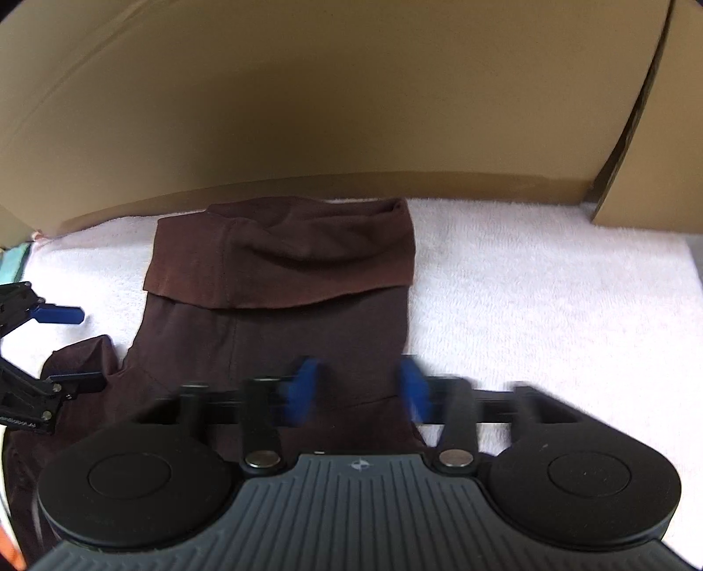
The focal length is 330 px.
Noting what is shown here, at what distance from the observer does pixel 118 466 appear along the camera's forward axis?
0.148 feet

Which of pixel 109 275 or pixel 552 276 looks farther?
pixel 109 275

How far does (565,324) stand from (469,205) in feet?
0.295

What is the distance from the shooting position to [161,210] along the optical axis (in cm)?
24.2

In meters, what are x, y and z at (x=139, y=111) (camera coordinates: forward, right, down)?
(0.150, -0.139, -0.116)

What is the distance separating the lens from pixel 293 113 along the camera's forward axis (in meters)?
0.153

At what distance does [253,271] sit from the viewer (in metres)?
0.160

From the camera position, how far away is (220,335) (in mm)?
157

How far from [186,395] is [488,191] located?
18.4 cm

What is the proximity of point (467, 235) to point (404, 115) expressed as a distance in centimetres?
7.4

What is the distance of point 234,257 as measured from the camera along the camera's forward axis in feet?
0.528

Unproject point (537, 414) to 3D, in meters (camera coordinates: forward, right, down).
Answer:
(0.074, 0.048, 0.032)

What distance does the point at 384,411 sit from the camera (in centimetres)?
12.8

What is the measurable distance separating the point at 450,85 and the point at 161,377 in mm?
208

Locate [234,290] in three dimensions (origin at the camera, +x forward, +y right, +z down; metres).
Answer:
(0.158, -0.063, -0.002)

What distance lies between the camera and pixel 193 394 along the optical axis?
0.084m

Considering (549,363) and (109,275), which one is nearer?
(549,363)

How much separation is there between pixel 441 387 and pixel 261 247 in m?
0.110

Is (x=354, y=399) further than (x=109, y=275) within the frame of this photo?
No

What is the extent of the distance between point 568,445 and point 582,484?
0.012 meters

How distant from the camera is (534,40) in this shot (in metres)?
0.093
